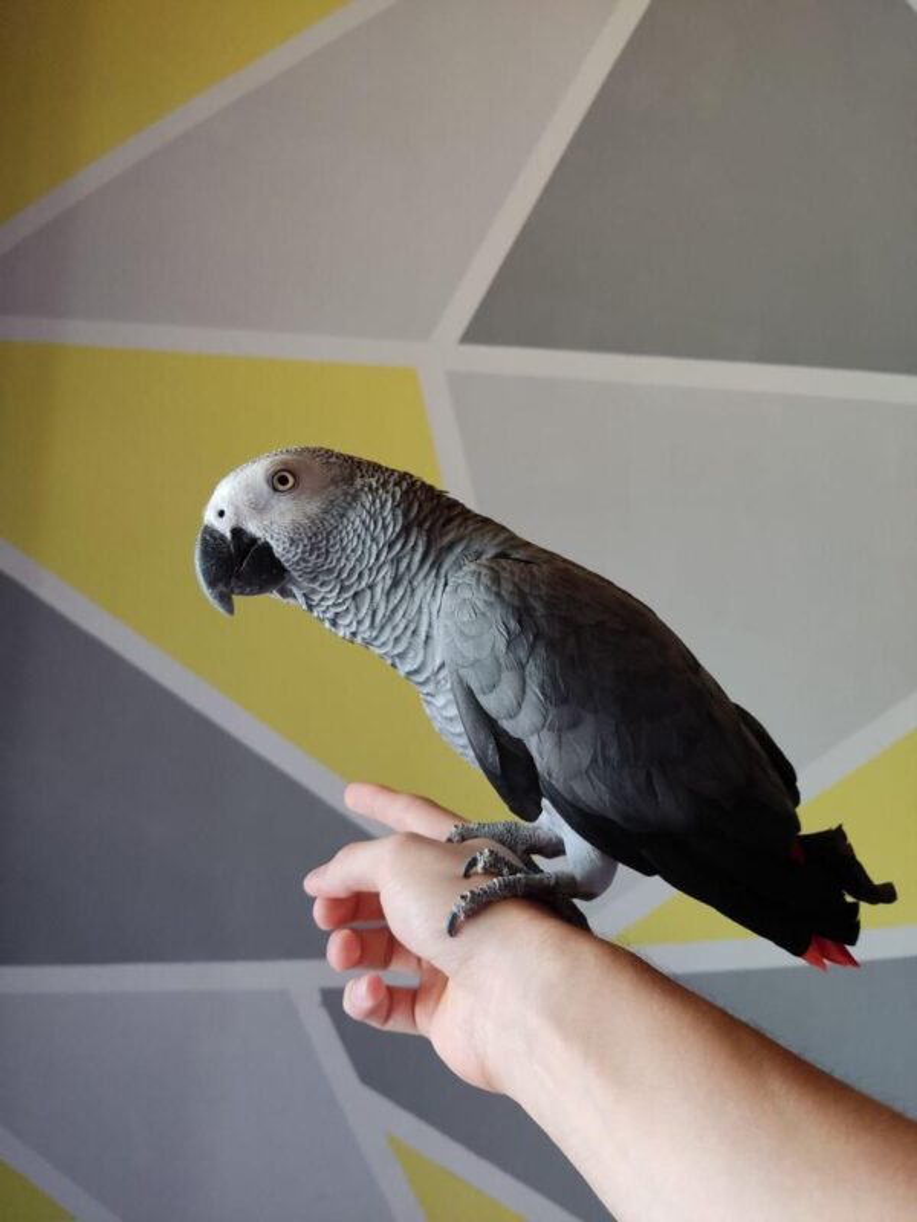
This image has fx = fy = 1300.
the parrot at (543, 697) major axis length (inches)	12.2
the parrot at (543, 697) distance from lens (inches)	19.6
